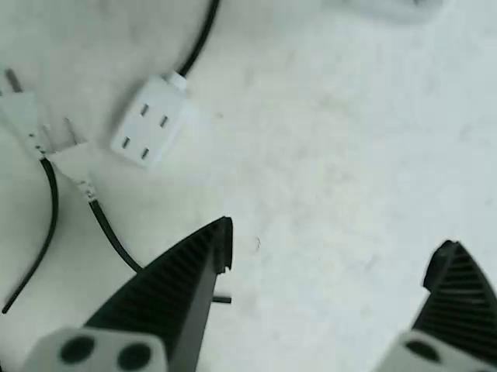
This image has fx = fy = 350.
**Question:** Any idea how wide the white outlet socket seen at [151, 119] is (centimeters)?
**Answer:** ~3.3 cm.

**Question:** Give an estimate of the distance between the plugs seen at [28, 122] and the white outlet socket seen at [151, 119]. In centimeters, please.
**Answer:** ~7.9 cm.

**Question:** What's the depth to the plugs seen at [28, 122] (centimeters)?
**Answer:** ~22.3 cm.

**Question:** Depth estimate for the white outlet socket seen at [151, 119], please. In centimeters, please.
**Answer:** ~21.9 cm.

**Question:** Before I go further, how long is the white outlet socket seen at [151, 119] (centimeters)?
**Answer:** ~6.2 cm.

